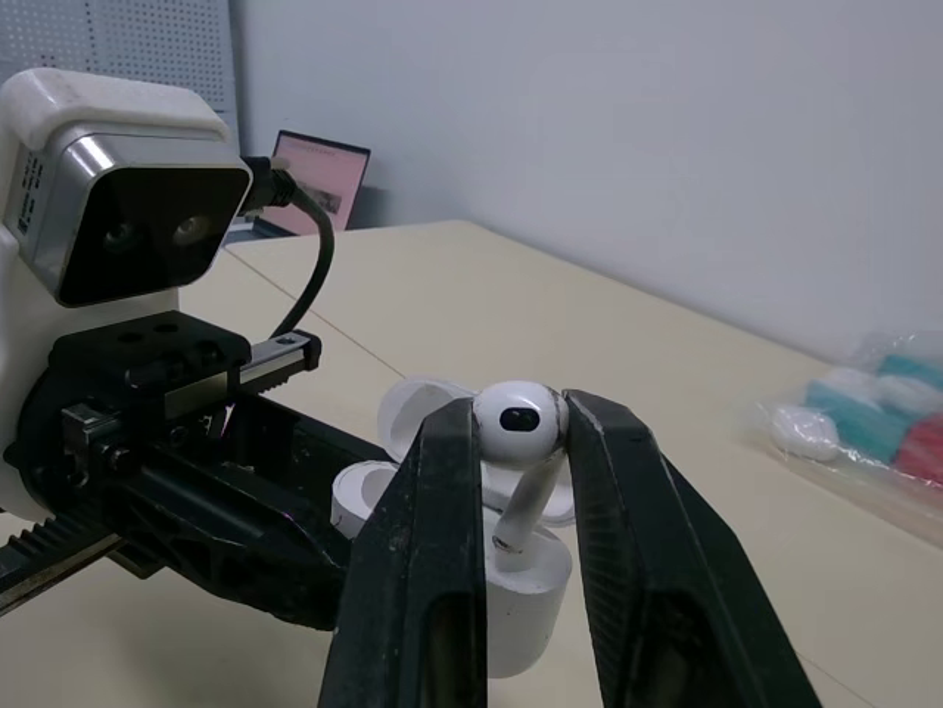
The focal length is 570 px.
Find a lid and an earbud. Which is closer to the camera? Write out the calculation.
Lid: pixel (417, 397), depth: about 14.7 cm
Earbud: pixel (522, 416), depth: about 9.3 cm
Compare the depths: 9.3 < 14.7
Answer: earbud
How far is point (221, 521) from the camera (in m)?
0.114
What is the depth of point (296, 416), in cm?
15.5
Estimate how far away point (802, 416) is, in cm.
43.5
